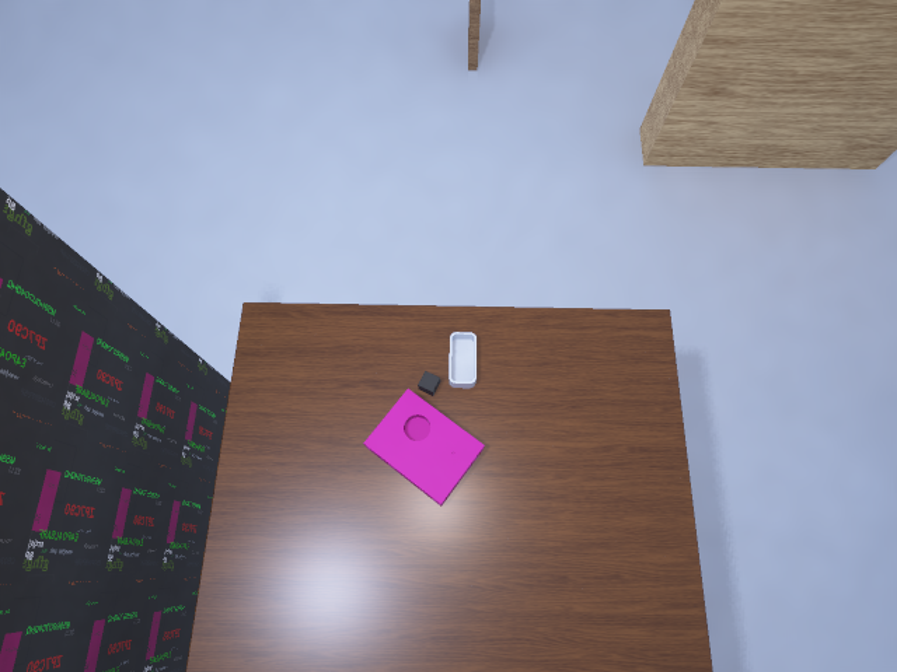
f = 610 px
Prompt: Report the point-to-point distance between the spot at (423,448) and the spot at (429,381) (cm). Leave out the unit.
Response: 10.6

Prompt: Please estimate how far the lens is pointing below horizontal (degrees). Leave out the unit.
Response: 69

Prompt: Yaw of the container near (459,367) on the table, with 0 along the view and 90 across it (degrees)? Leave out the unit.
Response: 2

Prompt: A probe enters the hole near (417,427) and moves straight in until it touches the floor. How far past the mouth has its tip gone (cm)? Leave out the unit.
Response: 1.8

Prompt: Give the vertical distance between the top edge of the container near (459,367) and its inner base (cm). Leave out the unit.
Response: 2.3

